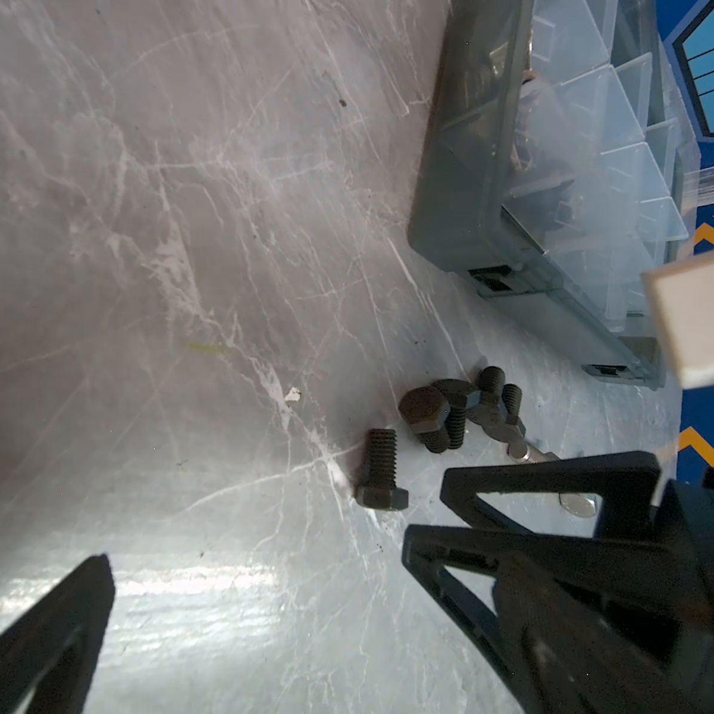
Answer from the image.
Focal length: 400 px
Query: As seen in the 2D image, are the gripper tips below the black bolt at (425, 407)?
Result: yes
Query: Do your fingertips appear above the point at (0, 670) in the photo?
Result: yes
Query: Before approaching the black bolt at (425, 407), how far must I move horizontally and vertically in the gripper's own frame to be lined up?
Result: right 6.2 centimetres; down 2.7 centimetres
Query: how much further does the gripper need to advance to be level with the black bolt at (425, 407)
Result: 10.6 centimetres
